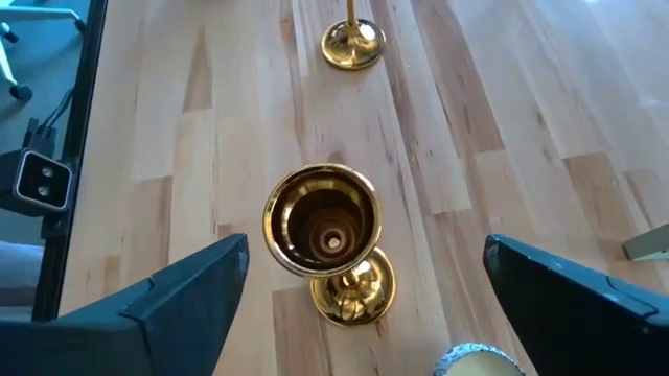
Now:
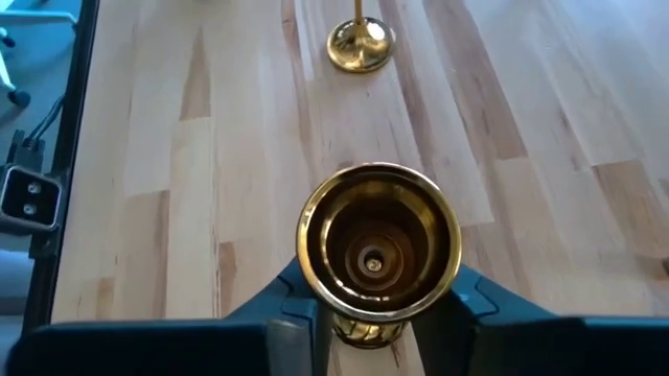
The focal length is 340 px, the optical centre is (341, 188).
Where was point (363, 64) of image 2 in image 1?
[355, 62]
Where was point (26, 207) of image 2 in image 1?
[40, 189]
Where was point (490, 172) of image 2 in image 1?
[470, 163]
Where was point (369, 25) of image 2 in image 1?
[361, 26]
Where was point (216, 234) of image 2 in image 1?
[216, 215]
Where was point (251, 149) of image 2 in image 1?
[249, 140]
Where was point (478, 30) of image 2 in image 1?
[463, 32]
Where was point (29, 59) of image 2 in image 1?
[31, 54]
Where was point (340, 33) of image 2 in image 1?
[334, 33]
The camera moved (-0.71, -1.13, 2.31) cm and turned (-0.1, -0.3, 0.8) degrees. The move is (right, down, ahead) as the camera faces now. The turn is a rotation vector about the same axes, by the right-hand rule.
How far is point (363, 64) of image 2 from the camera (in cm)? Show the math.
In image 1: (355, 62)
Lens distortion: small
Corrected for the turn = (355, 62) rotated by (0.1, 0.3, -0.8) degrees = (355, 61)
Parallax in x = 355 - 363 = -8 px, too small to triangulate
Depth ~ 32.2 cm
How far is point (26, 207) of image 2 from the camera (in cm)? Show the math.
In image 1: (40, 189)
Lens distortion: small
Corrected for the turn = (40, 189) rotated by (0.1, 0.3, -0.8) degrees = (43, 193)
Parallax in x = 43 - 26 = 17 px
Pixels from centre = 43 - 341 = -298 px
Depth = (focal length * move right - pixels from centre * move ahead) / parallax = (340 * (-0.71) - (-298) * 2.31) / 17 = (-241.4 - (-688.38)) / 17 = 446.98 / 17 = 26.3 cm
